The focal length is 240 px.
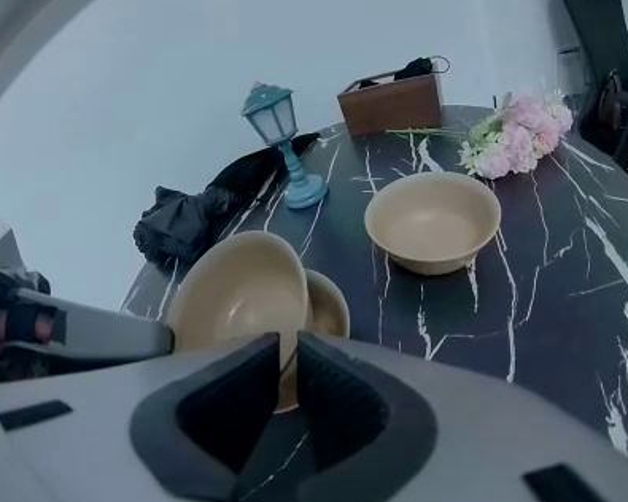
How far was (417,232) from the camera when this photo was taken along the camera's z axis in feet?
0.787

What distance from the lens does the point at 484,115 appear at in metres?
0.364

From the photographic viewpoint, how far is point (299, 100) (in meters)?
0.559

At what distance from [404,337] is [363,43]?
70.7cm

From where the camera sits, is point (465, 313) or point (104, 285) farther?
point (104, 285)

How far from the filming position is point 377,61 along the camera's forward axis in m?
0.546

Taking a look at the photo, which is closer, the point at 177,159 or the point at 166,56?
the point at 166,56

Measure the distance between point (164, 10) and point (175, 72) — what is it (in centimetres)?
16.0

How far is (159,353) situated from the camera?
127mm

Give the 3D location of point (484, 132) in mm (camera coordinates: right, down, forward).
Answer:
(214, -138, 244)

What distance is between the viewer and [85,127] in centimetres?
41.3

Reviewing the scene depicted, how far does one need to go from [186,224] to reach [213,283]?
0.831ft

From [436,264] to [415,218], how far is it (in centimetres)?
8.2

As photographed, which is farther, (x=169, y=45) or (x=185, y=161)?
(x=185, y=161)

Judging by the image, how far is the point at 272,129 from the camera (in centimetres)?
28.5

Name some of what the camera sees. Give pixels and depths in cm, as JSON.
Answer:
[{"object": "brown box", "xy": [388, 105], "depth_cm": 40.7}, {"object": "held bowl", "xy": [237, 293], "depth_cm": 17.6}]

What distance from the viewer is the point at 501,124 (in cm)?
22.9

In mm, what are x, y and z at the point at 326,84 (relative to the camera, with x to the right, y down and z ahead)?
(43, -443, 552)
